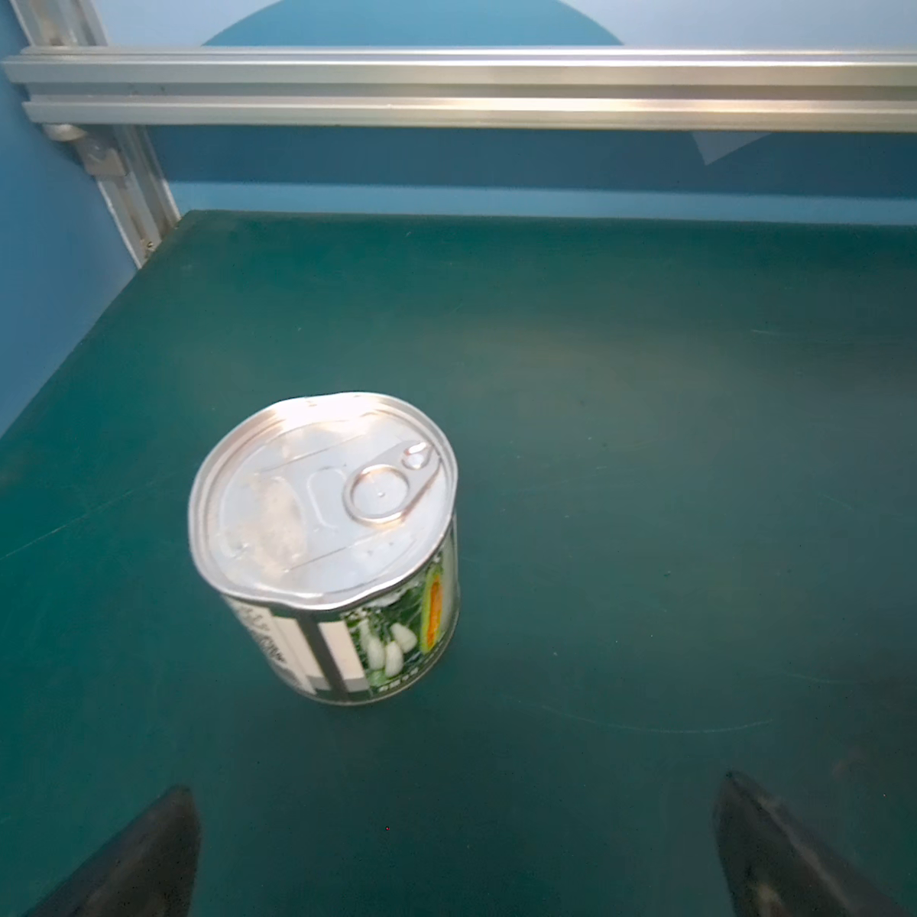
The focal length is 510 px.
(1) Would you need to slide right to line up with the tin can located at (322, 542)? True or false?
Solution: False
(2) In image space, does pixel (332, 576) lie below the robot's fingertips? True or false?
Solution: False.
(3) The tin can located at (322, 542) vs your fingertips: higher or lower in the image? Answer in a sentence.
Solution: The tin can located at (322, 542) is higher in the image.
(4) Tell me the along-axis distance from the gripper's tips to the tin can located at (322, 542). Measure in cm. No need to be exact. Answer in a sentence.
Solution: The gripper's remaining advance to be level with the tin can located at (322, 542) is 5 centimetres.
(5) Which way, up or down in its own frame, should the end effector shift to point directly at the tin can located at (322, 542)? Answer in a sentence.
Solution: To aim directly at the tin can located at (322, 542), the end effector must shift, in its own frame, up.
